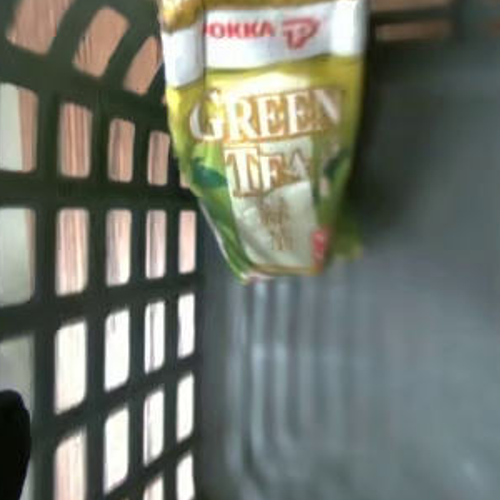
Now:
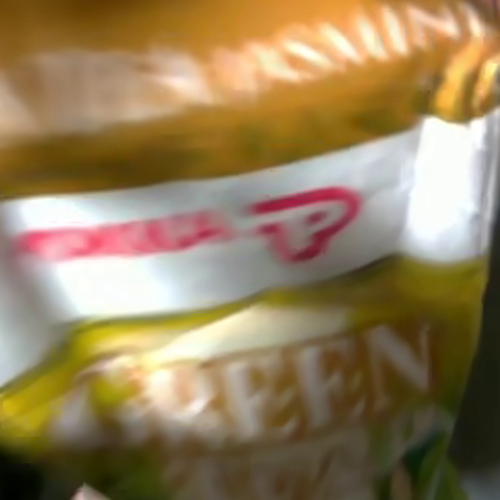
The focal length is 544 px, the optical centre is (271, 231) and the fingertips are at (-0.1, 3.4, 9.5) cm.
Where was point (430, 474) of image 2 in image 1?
[337, 183]
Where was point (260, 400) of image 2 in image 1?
[270, 117]
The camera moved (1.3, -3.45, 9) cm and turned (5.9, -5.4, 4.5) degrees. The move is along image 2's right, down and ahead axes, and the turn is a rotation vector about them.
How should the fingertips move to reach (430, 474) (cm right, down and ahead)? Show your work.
Same point in image 1: (337, 183)
Lens distortion: small
With the camera's turn undone = (337, 183) rotated by (-5.9, 5.4, -4.5) degrees = (388, 232)
Parallax in y = 232 - 474 = -242 px
Pixels from centre = 232 - 231 = 1 px
Depth = (focal length * move down - pixels from centre * move ahead) / parallax = (544 * (-3.45) - 1 * 9) / (-242) = (-1876.8 - 9) / (-242) = -1885.8 / (-242) = 7.8 cm
Right of the camera = (x - centre x) * depth / focal length = (430 - 271) * 7.8 / 544 = 2.3 cm
Down from the camera = (y - centre y) * depth / focal length = (474 - 231) * 7.8 / 544 = 3.5 cm
From the fingertips = (right, down, depth) - fingertips = (2.3, 3.5, 7.8) - (-0.1, 3.4, 9.5) = (2.4, 0.1, -1.7) cm
Between the fingers? maybe
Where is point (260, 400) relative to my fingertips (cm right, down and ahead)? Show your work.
Same point in image 1: (270, 117)
Lens distortion: small
With the camera's turn undone = (270, 117) rotated by (-5.9, 5.4, -4.5) degrees = (314, 173)
Parallax in y = 173 - 400 = -227 px
Pixels from centre = 173 - 231 = -58 px
Depth = (focal length * move down - pixels from centre * move ahead) / parallax = (544 * (-3.45) - (-58) * 9) / (-227) = (-1876.8 - (-522)) / (-227) = -1354.8 / (-227) = 6.0 cm
Right of the camera = (x - centre x) * depth / focal length = (260 - 271) * 6.0 / 544 = -0.1 cm
Down from the camera = (y - centre y) * depth / focal length = (400 - 231) * 6.0 / 544 = 1.9 cm
From the fingertips = (right, down, depth) - fingertips = (-0.1, 1.9, 6.0) - (-0.1, 3.4, 9.5) = (0.0, -1.5, -3.5) cm
Between the fingers? no
